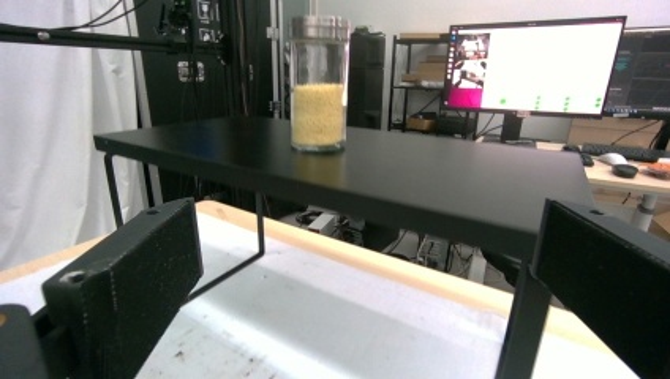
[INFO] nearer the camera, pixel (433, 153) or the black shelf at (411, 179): the black shelf at (411, 179)
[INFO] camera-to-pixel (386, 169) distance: 23.3 cm
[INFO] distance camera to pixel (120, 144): 30.8 cm
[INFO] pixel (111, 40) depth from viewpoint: 103.0 cm
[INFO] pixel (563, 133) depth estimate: 249.9 cm
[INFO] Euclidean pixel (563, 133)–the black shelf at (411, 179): 283.5 cm
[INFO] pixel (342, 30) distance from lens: 25.4 cm
